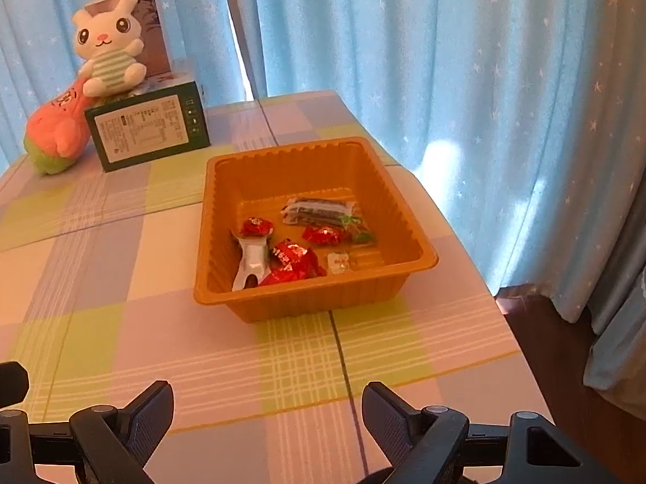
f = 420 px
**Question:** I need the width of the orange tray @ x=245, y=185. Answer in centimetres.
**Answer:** about 21.4 centimetres

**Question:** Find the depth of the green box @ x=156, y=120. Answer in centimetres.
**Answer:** about 65.5 centimetres

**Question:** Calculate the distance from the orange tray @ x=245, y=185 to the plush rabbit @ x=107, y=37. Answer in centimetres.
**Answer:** about 37.5 centimetres

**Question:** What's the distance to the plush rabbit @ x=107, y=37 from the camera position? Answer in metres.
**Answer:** about 0.571 metres

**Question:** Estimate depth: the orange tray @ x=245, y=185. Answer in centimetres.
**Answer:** about 54.5 centimetres

